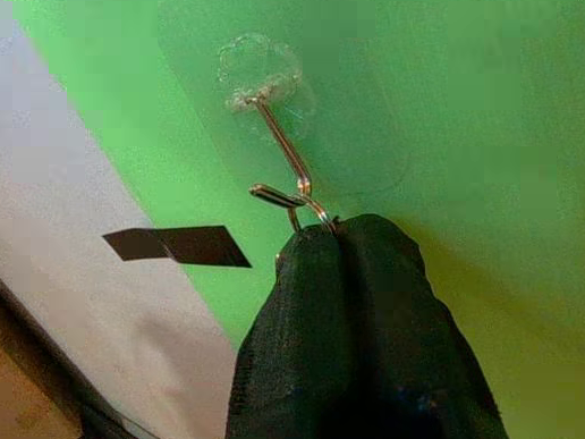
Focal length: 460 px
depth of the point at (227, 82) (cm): 10
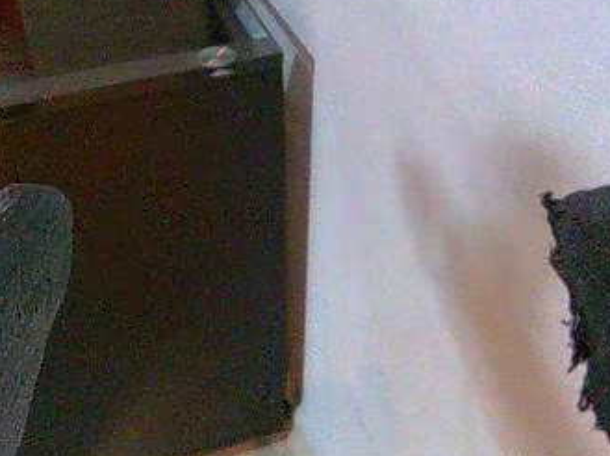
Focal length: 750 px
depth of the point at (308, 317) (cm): 78
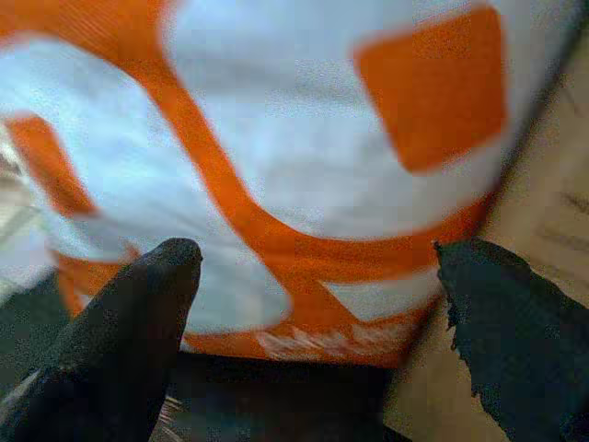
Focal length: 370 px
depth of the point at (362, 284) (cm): 20
